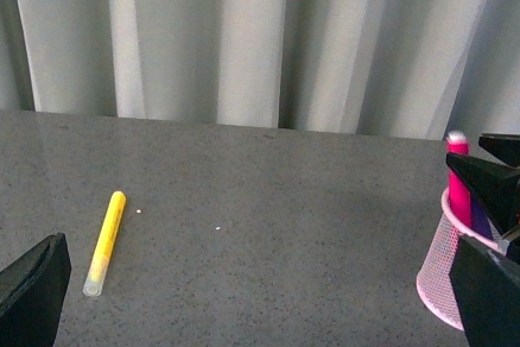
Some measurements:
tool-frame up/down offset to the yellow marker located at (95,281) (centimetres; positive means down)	+23
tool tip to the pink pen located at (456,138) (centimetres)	32
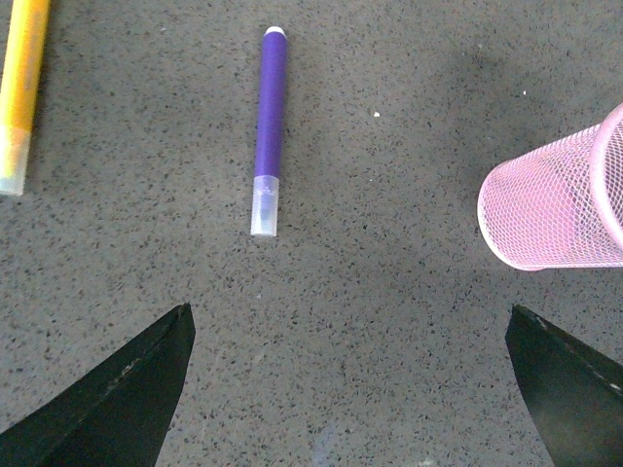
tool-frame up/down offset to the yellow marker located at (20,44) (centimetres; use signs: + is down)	-6
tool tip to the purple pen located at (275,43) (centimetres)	20
